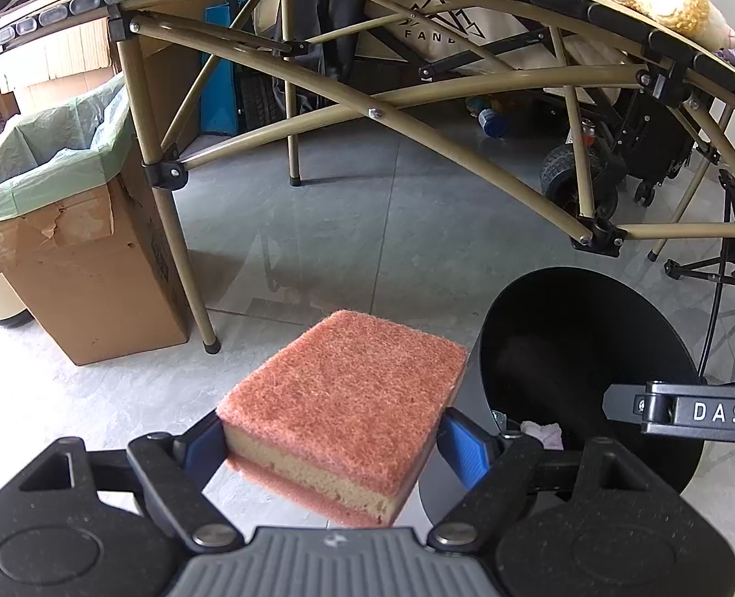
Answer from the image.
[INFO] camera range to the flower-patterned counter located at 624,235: Can't see any flower-patterned counter.
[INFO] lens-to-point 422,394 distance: 13.6 centimeters.
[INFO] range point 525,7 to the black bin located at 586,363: 37.1 centimeters.
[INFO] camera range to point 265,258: 70.2 centimeters.
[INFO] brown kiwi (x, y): No brown kiwi in this image.
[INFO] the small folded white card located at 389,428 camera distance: Can't see any small folded white card.
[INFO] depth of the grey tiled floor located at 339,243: 73.4 centimeters.
